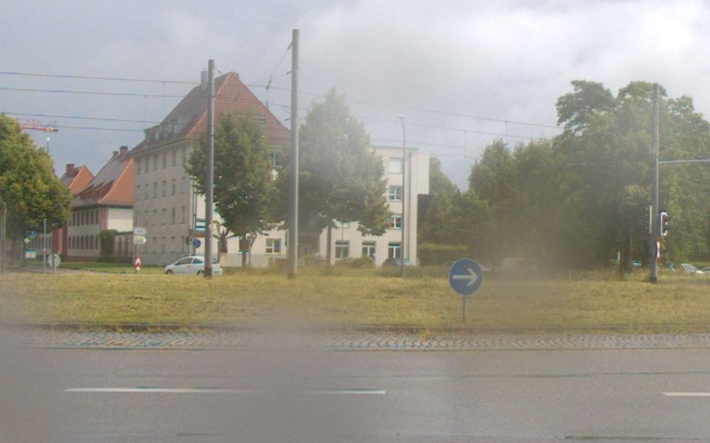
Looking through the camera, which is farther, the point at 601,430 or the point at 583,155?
the point at 583,155

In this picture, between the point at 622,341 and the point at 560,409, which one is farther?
the point at 622,341

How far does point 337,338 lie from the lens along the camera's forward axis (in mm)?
18075

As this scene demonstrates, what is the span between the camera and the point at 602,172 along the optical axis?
77539 mm

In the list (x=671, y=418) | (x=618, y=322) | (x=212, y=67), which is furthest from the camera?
(x=212, y=67)

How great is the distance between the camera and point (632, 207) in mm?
74644

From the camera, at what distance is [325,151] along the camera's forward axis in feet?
265

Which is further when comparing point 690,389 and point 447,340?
point 447,340

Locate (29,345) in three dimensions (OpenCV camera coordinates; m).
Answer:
(-4.31, 1.59, 16.77)

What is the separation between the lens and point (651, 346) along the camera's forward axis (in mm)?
17646

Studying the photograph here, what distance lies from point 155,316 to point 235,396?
26.5ft

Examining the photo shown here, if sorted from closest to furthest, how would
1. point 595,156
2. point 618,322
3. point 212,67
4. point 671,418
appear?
1. point 671,418
2. point 618,322
3. point 212,67
4. point 595,156

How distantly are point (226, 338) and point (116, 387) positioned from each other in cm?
445

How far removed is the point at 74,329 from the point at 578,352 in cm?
754

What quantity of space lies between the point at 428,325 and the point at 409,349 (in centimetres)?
218

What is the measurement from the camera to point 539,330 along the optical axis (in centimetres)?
1927

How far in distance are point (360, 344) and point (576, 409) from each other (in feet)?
20.4

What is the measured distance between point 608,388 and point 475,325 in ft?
22.7

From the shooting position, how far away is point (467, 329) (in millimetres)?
19406

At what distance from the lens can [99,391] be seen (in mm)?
12283

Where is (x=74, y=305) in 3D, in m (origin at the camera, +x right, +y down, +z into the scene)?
(-5.08, 1.47, 22.86)

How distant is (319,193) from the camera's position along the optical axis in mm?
80169

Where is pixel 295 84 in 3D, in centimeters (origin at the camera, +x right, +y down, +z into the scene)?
(-209, -462, 4341)
